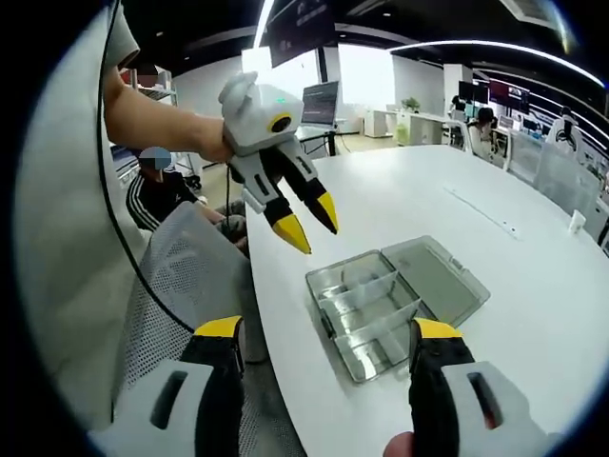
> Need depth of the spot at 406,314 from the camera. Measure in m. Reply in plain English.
The spot at 406,314 is at a depth of 0.215 m.
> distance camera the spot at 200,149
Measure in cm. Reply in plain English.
The spot at 200,149 lies at roughly 20.9 cm from the camera.
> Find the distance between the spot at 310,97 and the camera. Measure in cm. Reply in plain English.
The spot at 310,97 appears at a camera distance of 89.8 cm.
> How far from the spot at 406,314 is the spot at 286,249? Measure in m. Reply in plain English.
The spot at 286,249 and the spot at 406,314 are 0.248 m apart.
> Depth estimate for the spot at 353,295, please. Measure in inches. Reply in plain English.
Measured from the camera, the spot at 353,295 is 9.5 in away.
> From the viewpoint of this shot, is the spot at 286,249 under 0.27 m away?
No.
